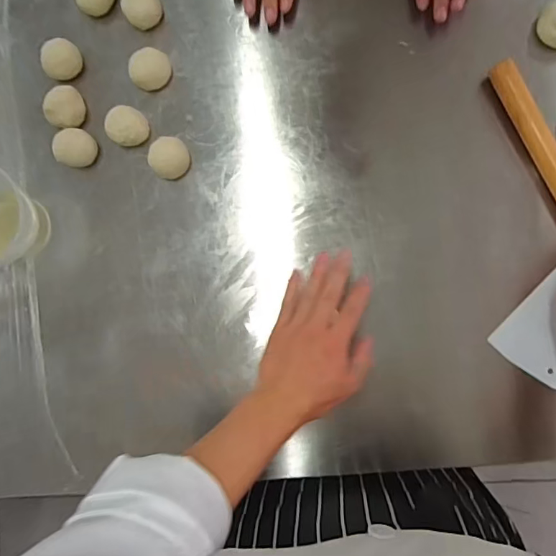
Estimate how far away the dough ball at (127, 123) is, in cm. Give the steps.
Edge pixels: (104, 126), (149, 127)
Real span ~ 5.4 cm
Span in pixels = sqrt((149 - 104)**2 + (127 - 126)**2) = 45 px
Focal length ~ 460 px
Distance from the camera = focal length * real span / span in pixels = 460 * 5.4 / 45 = 55.2 cm
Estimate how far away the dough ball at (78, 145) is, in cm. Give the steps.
Edge pixels: (51, 148), (98, 148)
Real span ~ 5.6 cm
Span in pixels = 98 - 51 = 47 px
Distance from the camera = focal length * real span / span in pixels = 460 * 5.6 / 47 = 54.8 cm
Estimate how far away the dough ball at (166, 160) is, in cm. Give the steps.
Edge pixels: (169, 136), (169, 180)
Real span ~ 5.2 cm
Span in pixels = 180 - 136 = 44 px
Distance from the camera = focal length * real span / span in pixels = 460 * 5.2 / 44 = 54.4 cm
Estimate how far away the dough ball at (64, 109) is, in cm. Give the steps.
Edge pixels: (42, 107), (86, 107)
Real span ~ 5.3 cm
Span in pixels = 86 - 42 = 44 px
Distance from the camera = focal length * real span / span in pixels = 460 * 5.3 / 44 = 55.4 cm
